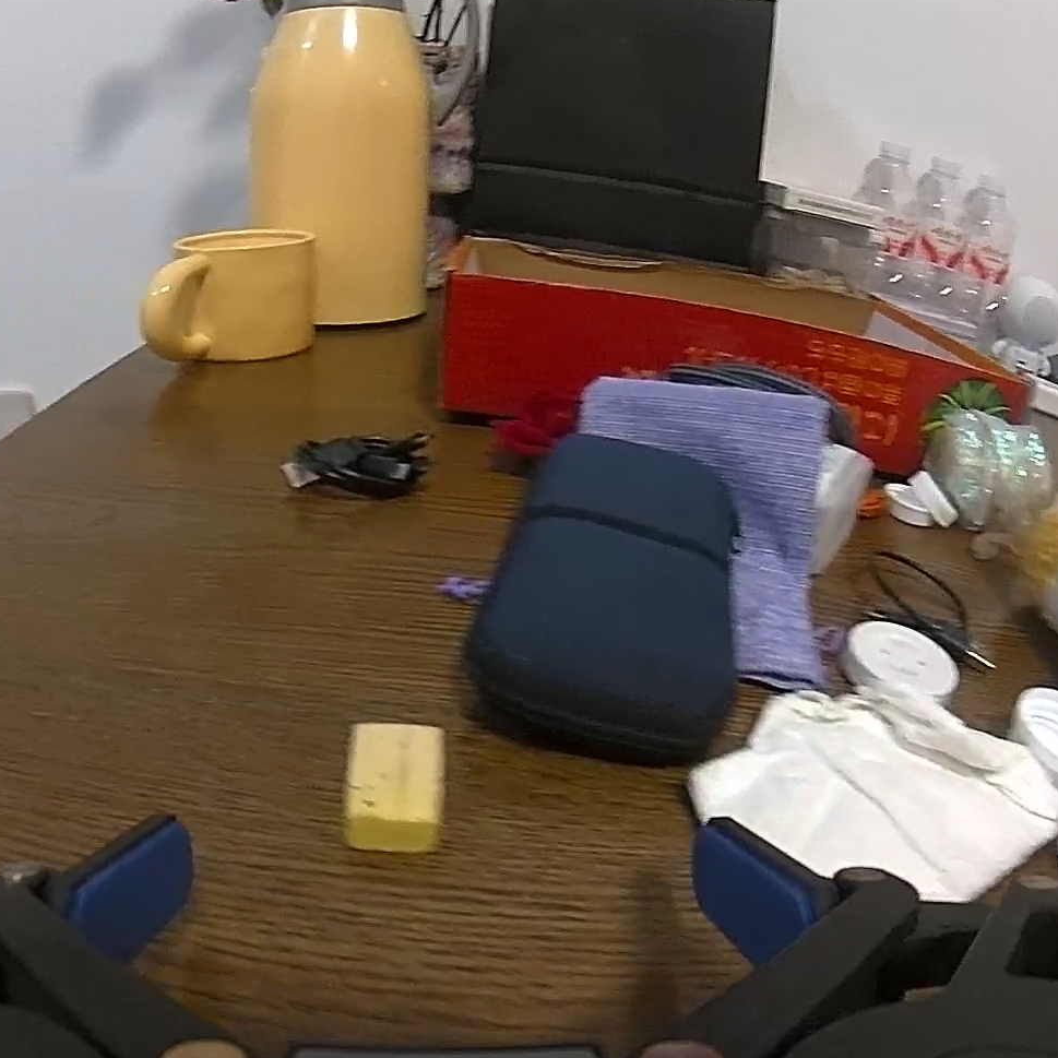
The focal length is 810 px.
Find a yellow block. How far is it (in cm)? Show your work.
Position in the image: (392, 793)
Endpoints: (344, 788), (442, 788)
Size in the image = 442 - 344 = 98 px
Actual size ≈ 2.2 cm
Distance from the camera = focal length · actual size / size in the image = 810 · 2.2 / 98 = 18.2 cm
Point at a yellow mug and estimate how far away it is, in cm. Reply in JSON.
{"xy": [235, 296], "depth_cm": 46.5}
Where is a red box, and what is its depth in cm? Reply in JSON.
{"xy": [532, 320], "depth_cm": 37.5}
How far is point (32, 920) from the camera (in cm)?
8.0
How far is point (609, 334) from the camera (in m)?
0.374
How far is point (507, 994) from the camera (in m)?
0.151
